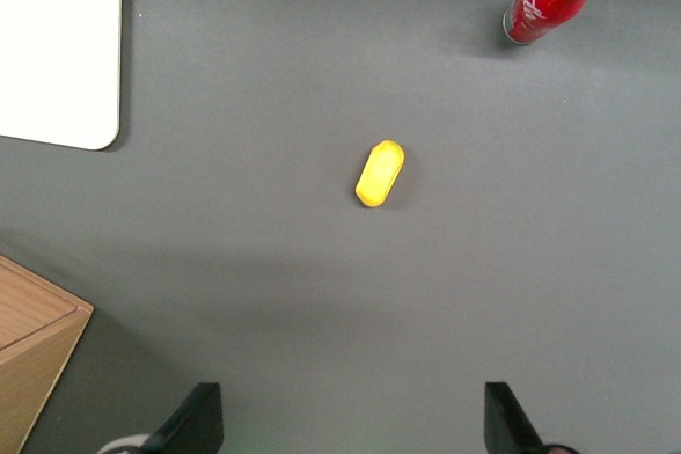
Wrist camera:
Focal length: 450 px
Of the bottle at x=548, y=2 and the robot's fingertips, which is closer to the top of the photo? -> The bottle at x=548, y=2.
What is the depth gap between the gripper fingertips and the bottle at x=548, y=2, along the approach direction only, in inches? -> 11.3 in.
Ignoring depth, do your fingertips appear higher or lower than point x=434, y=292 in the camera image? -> Lower.
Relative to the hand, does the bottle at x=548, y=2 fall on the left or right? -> Right.
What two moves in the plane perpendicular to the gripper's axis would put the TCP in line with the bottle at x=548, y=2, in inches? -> Right: 6.6 in and up: 9.3 in.
